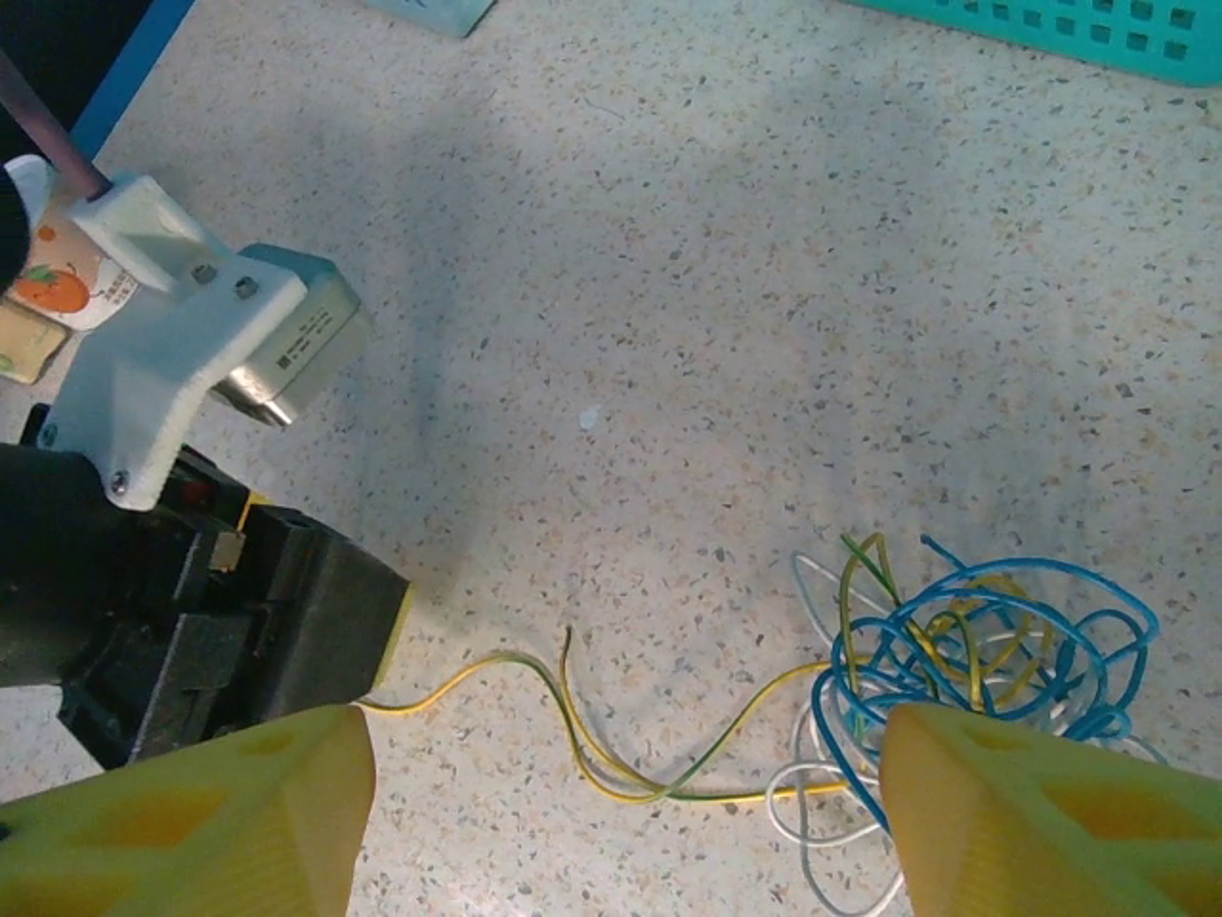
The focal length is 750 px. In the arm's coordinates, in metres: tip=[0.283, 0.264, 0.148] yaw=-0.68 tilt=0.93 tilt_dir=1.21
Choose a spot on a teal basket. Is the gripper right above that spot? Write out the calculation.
Teal basket: pixel (1165, 39)
Going straight down, the gripper lands at: (801, 765)
Offset right in the picture ~ 0.126 m
Offset up in the picture ~ 0.189 m
Picture right, in the arm's axes = (cos(yaw), sin(yaw)) = (cos(-0.68), sin(-0.68)) = (0.778, -0.629)
Picture up, in the arm's axes = (-sin(yaw), cos(yaw)) = (0.629, 0.778)
Move = offset right * picture right + offset up * picture up = 0.126 * (0.778, -0.629) + 0.189 * (0.629, 0.778) = (0.217, 0.068) m
New position = tip + move = (0.283, 0.264) + (0.217, 0.068) = (0.500, 0.332) m
Distance to move = sqrt(0.217**2 + 0.068**2) = 0.227 m
Lined up (within 0.02 m)? 0.227 >= 0.02, so no
